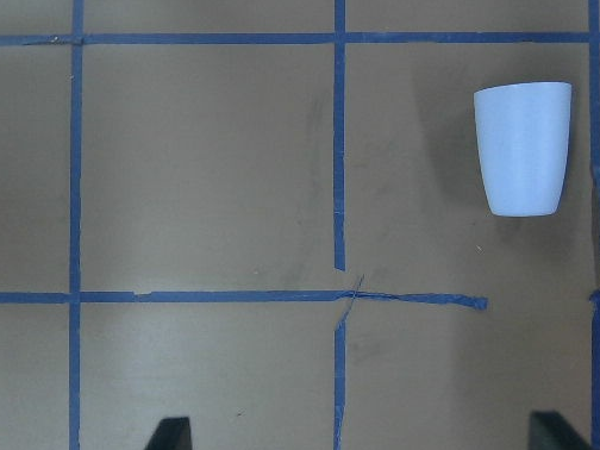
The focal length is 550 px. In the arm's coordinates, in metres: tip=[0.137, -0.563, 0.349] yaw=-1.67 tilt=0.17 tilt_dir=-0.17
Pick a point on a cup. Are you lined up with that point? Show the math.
Cup: pixel (522, 148)
Going straight down, the gripper lands at: (328, 315)
Offset right in the picture ~ 0.159 m
Offset up in the picture ~ 0.138 m
Picture right, in the arm's axes = (cos(yaw), sin(yaw)) = (cos(-1.67), sin(-1.67)) = (-0.099, -0.995)
Picture up, in the arm's axes = (-sin(yaw), cos(yaw)) = (0.995, -0.099)
Move = offset right * picture right + offset up * picture up = 0.159 * (-0.099, -0.995) + 0.138 * (0.995, -0.099) = (0.122, -0.172) m
Goal = tip + move = (0.137, -0.563) + (0.122, -0.172) = (0.259, -0.735) m
Length of the move = sqrt(0.122**2 + (-0.172)**2) = 0.211 m
Lined up (within 0.02 m)? 0.211 >= 0.02, so no
